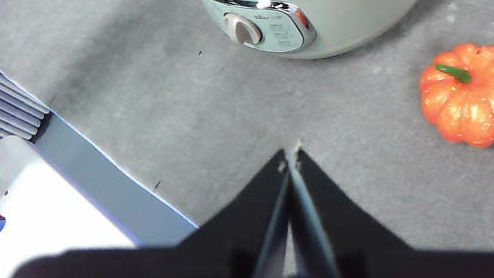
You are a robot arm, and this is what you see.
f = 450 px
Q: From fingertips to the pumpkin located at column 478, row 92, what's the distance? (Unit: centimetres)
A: 25.1
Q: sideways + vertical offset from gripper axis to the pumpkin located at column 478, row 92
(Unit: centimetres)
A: 14.2 to the right / 6.5 down
